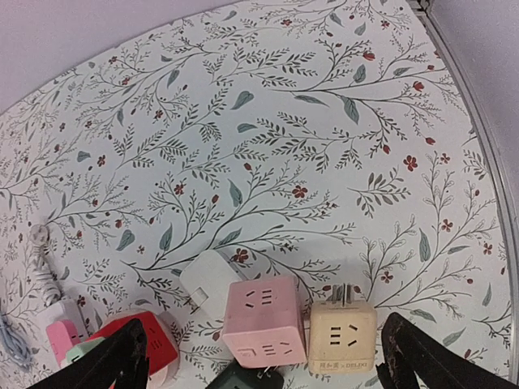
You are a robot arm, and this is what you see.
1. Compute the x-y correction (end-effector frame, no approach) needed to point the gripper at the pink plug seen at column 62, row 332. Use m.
0.248 metres left; 0.176 metres down
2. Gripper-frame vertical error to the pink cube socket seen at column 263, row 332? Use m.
0.085 metres down
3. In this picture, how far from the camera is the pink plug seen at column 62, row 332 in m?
0.252 metres
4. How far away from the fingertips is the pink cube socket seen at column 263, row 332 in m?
0.107 metres
